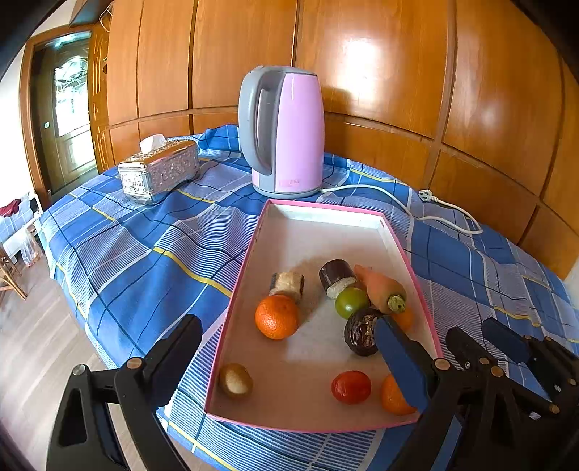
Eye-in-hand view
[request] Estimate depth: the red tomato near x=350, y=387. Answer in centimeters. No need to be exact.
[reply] The red tomato near x=350, y=387 sits about 14 centimeters away.
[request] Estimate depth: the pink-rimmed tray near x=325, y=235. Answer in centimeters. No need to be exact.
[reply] The pink-rimmed tray near x=325, y=235 sits about 32 centimeters away.
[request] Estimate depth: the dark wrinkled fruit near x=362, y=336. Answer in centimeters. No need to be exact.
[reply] The dark wrinkled fruit near x=362, y=336 sits about 17 centimeters away.
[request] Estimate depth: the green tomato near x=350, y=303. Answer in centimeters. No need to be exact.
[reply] The green tomato near x=350, y=303 sits about 19 centimeters away.
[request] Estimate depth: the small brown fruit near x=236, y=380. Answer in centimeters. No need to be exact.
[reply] The small brown fruit near x=236, y=380 sits about 14 centimeters away.
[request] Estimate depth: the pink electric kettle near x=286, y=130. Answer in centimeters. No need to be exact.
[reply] The pink electric kettle near x=286, y=130 sits about 33 centimeters away.
